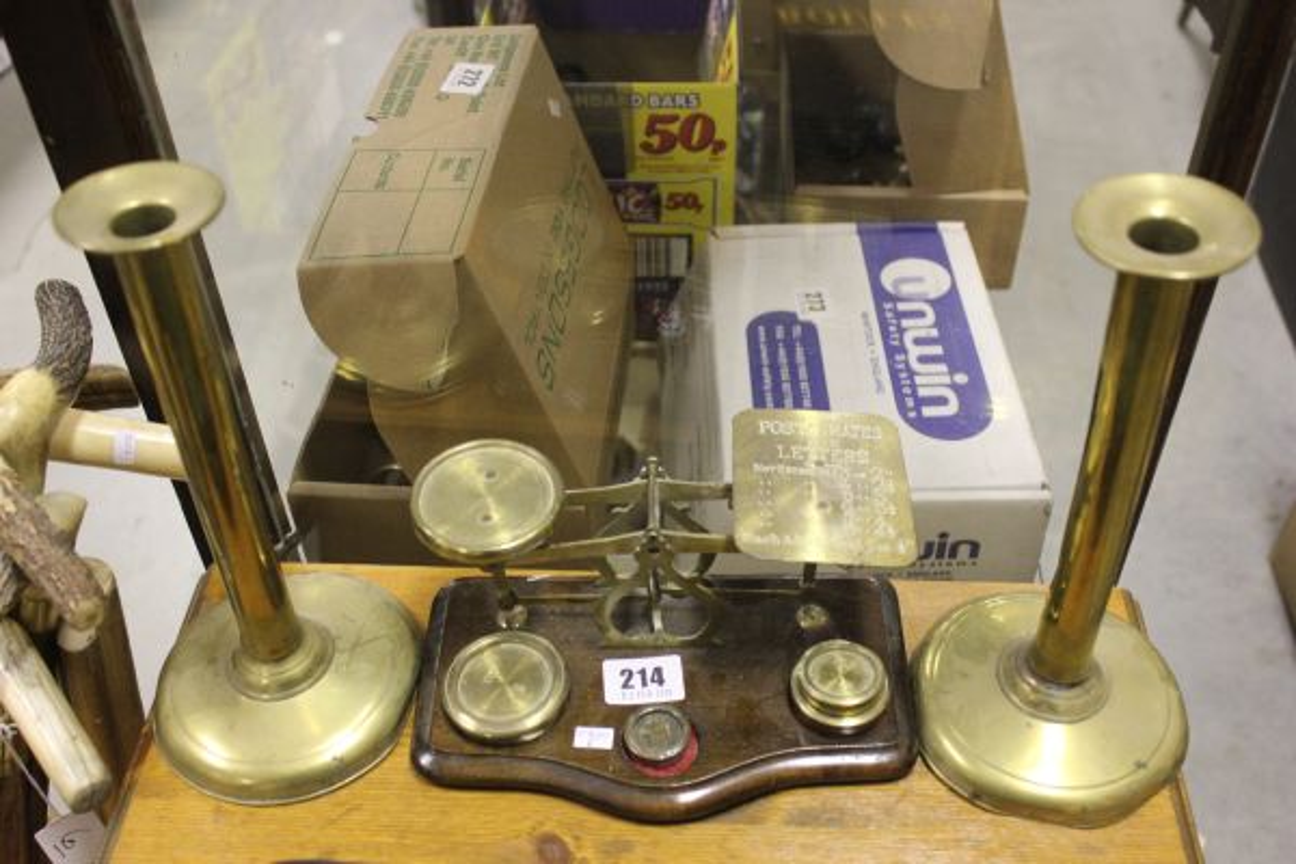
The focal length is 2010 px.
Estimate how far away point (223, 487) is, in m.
0.857
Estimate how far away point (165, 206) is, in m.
0.784
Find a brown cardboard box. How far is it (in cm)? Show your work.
Location: (476, 255)
Endpoints: (441, 31), (510, 437)
Apparent size = sqrt((510 - 441)**2 + (437 - 31)**2) = 412 px
Real size ~ 23.7 cm
Depth = focal length * real size / apparent size = 2010 * 23.7 / 412 = 115.6 cm
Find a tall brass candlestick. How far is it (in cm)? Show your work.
Location: (1063, 649)
Endpoints: (1024, 811), (1180, 182)
Apparent size = sqrt((1180 - 1024)**2 + (811 - 182)**2) = 648 px
Real size ~ 28.2 cm
Depth = focal length * real size / apparent size = 2010 * 28.2 / 648 = 87.5 cm
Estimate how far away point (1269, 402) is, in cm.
165.2
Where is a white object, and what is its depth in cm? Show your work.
Location: (865, 361)
Endpoints: (696, 266), (1050, 504)
Apparent size = sqrt((1050 - 696)**2 + (504 - 266)**2) = 427 px
Real size ~ 26.0 cm
Depth = focal length * real size / apparent size = 2010 * 26.0 / 427 = 122.4 cm
